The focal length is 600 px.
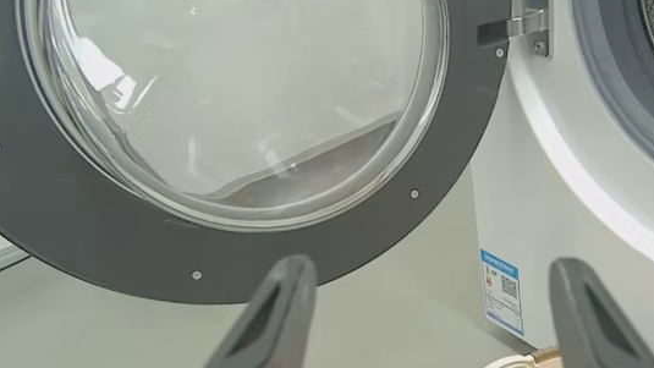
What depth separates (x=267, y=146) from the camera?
1.469ft

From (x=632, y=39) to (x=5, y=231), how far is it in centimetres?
52.3

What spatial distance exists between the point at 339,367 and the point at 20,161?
1.661 feet

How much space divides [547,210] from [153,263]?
380 millimetres

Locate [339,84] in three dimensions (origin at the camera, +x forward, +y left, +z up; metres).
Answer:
(0.461, -0.010, 0.073)

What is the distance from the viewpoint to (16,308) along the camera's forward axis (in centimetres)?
110.4

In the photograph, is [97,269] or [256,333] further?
[97,269]

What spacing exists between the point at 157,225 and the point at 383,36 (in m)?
0.225

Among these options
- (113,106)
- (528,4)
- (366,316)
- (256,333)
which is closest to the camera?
(256,333)

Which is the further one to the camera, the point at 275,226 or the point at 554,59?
the point at 554,59

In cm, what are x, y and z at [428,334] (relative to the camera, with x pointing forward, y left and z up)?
(84.5, -14.4, -21.2)

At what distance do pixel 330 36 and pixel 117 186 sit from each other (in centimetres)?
19.2

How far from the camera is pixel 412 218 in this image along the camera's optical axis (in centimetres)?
56.1

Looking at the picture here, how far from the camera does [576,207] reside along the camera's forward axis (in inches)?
22.36

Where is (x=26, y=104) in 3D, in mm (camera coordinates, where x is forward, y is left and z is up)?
(441, 199, 52)

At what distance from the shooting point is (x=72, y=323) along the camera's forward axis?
3.404 feet

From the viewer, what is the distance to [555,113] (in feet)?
1.892

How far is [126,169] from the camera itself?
42.0 centimetres

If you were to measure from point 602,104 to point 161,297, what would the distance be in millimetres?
414

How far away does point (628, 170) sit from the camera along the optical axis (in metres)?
0.526

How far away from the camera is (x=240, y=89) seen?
432mm

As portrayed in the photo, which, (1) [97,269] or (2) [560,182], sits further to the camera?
(2) [560,182]

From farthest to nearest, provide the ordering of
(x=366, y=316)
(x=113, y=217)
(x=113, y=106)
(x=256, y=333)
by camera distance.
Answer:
(x=366, y=316) > (x=113, y=217) > (x=113, y=106) > (x=256, y=333)
